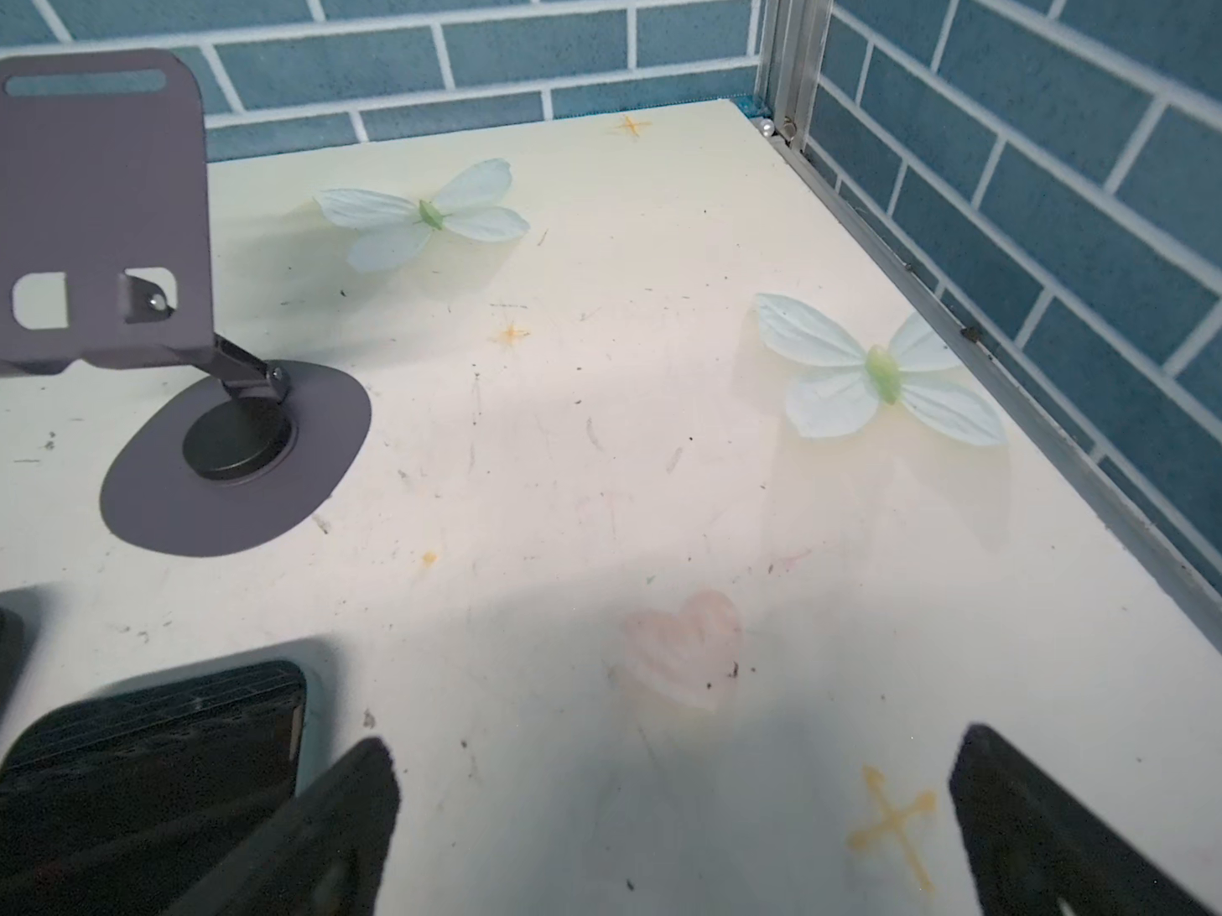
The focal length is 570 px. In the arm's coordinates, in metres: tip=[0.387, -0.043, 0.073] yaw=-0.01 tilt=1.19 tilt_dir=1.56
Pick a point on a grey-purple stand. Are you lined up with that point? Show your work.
Grey-purple stand: at (90, 194)
Spot straight below the gripper: (658, 827)
Gap right in the image ≈ -0.158 m
Gap up in the image ≈ 0.121 m
Image right, in the arm's axes = (cos(yaw), sin(yaw)) = (cos(-0.01), sin(-0.01)) = (1.000, -0.010)
Image up, in the arm's axes = (-sin(yaw), cos(yaw)) = (0.010, 1.000)
Move = gap right × image right + gap up × image up = -0.158 × (1.000, -0.010) + 0.121 × (0.010, 1.000) = (-0.157, 0.123) m
New position = tip + move = (0.387, -0.043) + (-0.157, 0.123) = (0.230, 0.080) m
Length of the move = √((-0.157)² + 0.123²) = 0.199 m
Lined up (within 0.02 m)? 0.199 ≥ 0.02, so no
